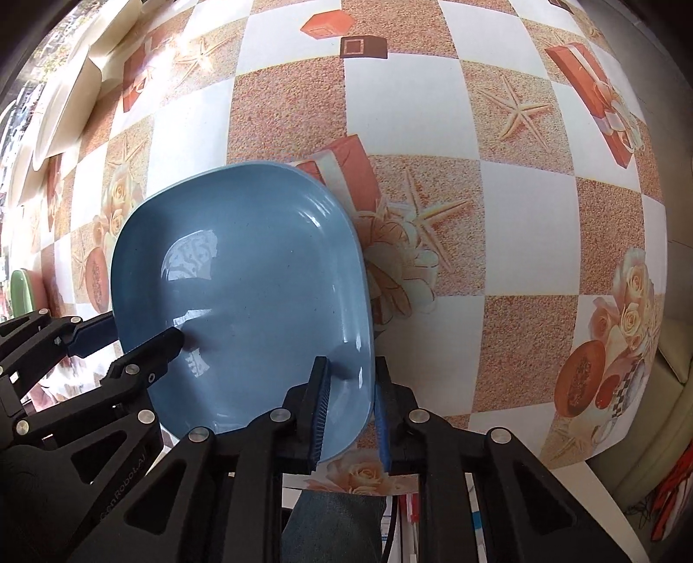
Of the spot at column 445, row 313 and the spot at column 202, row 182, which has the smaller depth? spot at column 202, row 182
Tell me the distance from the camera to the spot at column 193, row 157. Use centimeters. 17.3
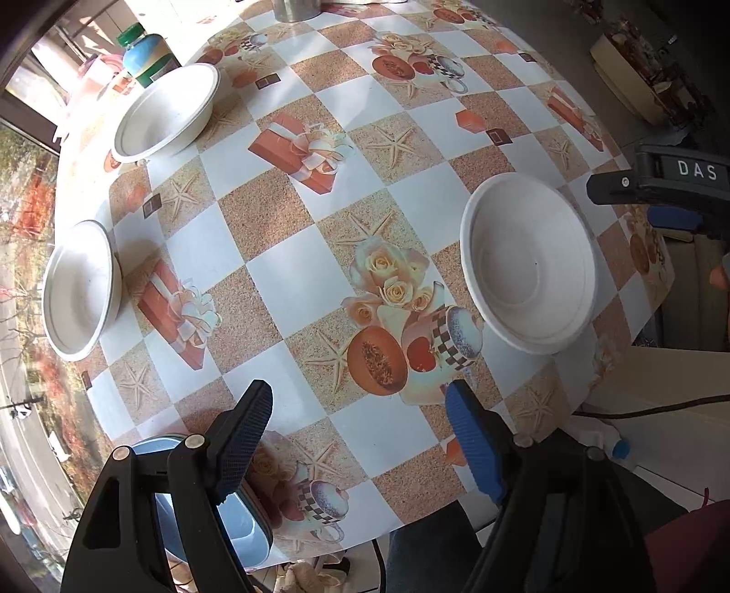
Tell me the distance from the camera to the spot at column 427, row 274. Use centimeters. 21.3
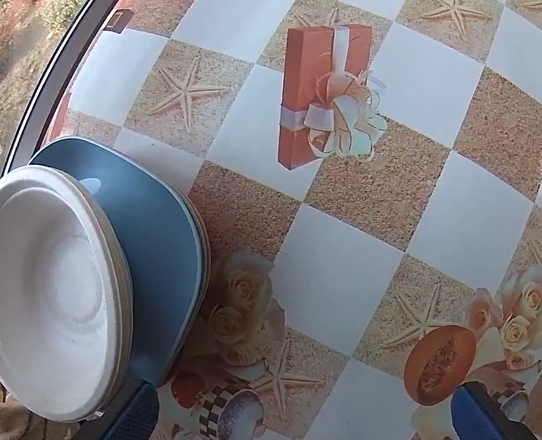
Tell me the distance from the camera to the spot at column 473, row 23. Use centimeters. 18.3
